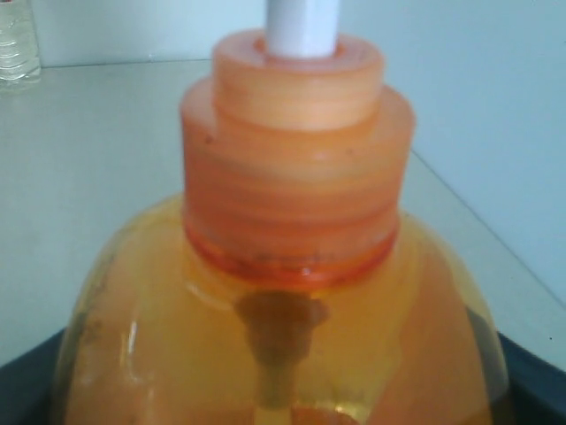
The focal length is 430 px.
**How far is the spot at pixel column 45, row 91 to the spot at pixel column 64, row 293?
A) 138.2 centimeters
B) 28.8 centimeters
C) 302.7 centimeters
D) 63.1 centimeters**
B

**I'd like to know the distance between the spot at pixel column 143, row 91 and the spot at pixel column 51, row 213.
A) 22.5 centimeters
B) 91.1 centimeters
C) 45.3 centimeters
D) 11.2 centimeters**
A

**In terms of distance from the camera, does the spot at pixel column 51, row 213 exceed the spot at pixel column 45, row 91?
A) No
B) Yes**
A

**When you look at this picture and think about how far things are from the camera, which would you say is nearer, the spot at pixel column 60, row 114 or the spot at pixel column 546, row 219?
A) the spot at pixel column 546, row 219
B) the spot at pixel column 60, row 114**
A

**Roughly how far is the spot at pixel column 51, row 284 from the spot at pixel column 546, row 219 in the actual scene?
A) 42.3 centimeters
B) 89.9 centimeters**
A

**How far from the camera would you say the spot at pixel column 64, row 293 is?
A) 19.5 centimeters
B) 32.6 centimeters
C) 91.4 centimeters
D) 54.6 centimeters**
B

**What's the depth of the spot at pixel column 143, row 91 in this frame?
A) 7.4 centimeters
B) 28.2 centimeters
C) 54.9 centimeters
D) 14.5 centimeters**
C

